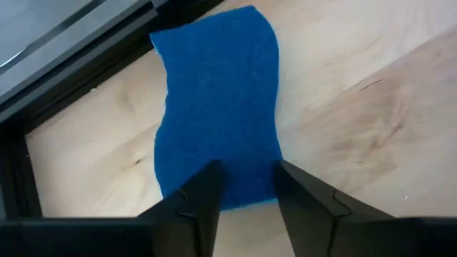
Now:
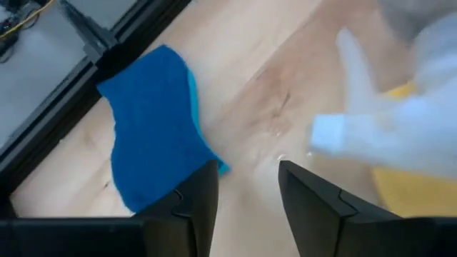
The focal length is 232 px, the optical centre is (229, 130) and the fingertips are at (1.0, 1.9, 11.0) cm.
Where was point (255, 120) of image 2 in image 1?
[345, 143]
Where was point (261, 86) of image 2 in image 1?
[364, 102]
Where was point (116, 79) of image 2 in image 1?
[177, 32]
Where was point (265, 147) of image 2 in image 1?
[351, 183]
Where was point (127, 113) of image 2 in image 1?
[184, 81]
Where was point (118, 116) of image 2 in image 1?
[172, 82]
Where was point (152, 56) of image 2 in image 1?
[233, 15]
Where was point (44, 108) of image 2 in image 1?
[81, 48]
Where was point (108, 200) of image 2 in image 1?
[137, 180]
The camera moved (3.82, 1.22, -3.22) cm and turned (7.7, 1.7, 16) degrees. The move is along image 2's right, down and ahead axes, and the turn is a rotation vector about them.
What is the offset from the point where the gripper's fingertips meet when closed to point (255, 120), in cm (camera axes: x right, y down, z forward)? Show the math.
Match in image 1: (345, 143)
Lens distortion: small
Corrected for the turn = (345, 143) rotated by (-7.7, -1.7, -16) degrees = (341, 142)
Disparity in x = 341 - 255 = 86 px
Pixels from centre = 341 - 229 = 112 px
Depth = (focal length · move right - pixels from centre · move ahead) / disparity = (232 · 3.82 - 112 · (-3.22)) / 86 = (886.24 - (-360.64)) / 86 = 1246.88 / 86 = 14.5 cm
Right of the camera = (x - centre x) · depth / focal length = (255 - 229) · 14.5 / 232 = 1.6 cm
Down from the camera = (y - centre y) · depth / focal length = (120 - 130) · 14.5 / 232 = -0.6 cm
Offset = (right, down, depth) - fingertips = (1.6, -0.6, 14.5) - (1.0, 1.9, 11.0) = (0.6, -2.5, 3.5) cm
If I closed now, would that point be between the fingertips? no
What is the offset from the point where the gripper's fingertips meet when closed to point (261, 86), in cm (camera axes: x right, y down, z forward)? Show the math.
Match in image 1: (364, 102)
Lens distortion: small
Corrected for the turn = (364, 102) rotated by (-7.7, -1.7, -16) degrees = (345, 99)
Disparity in x = 345 - 261 = 84 px
Pixels from centre = 345 - 229 = 116 px
Depth = (focal length · move right - pixels from centre · move ahead) / disparity = (232 · 3.82 - 116 · (-3.22)) / 84 = (886.24 - (-373.52)) / 84 = 1259.76 / 84 = 15.0 cm
Right of the camera = (x - centre x) · depth / focal length = (261 - 229) · 15.0 / 232 = 2.1 cm
Down from the camera = (y - centre y) · depth / focal length = (86 - 130) · 15.0 / 232 = -2.8 cm
Offset = (right, down, depth) - fingertips = (2.1, -2.8, 15.0) - (1.0, 1.9, 11.0) = (1.1, -4.7, 4.0) cm
If I closed now, would that point be between the fingertips? no
